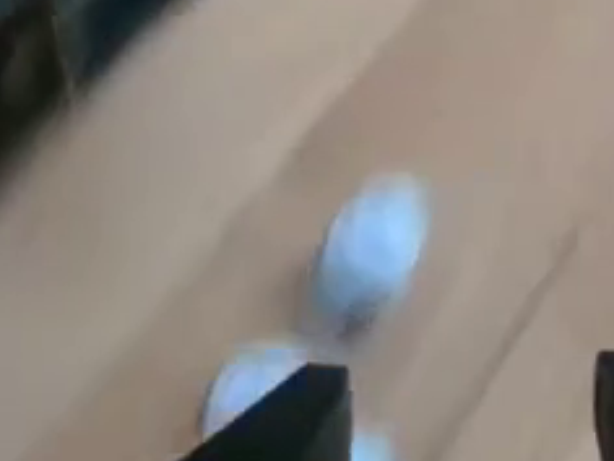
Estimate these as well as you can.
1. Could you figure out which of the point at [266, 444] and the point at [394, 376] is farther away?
The point at [394, 376].
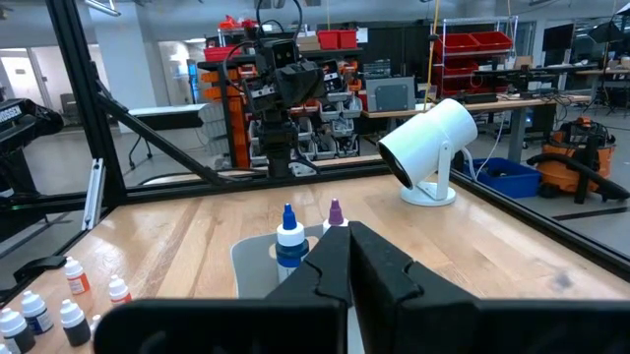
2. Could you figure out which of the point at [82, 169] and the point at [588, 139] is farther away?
The point at [82, 169].
